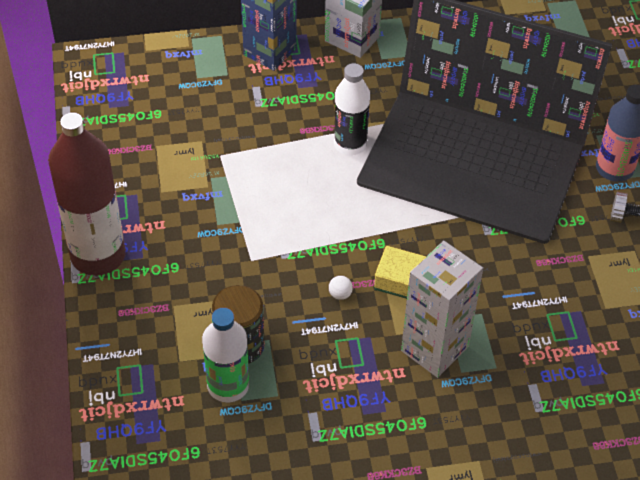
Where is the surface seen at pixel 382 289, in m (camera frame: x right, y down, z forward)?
(0.097, 0.077, 2.099)

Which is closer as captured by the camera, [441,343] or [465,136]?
[441,343]

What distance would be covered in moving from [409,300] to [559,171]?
0.460 m

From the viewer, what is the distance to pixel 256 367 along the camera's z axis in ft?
6.619

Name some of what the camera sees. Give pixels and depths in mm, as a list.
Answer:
- ball (340, 287): 2066 mm

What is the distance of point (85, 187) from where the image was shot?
1.945 metres

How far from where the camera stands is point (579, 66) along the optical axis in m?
2.184

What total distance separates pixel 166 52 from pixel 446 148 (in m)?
0.540

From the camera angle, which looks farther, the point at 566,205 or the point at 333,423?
the point at 566,205

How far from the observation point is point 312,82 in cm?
237.3

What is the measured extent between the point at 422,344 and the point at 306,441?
0.221m

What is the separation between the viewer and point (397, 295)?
2096 mm

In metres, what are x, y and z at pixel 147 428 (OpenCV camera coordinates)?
(-0.249, 0.273, 1.953)

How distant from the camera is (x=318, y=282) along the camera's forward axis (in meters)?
2.113

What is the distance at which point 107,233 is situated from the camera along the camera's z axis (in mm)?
2047

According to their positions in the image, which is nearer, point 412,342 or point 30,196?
point 412,342

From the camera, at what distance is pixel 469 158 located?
2.253m

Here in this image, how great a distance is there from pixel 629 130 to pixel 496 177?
0.750ft
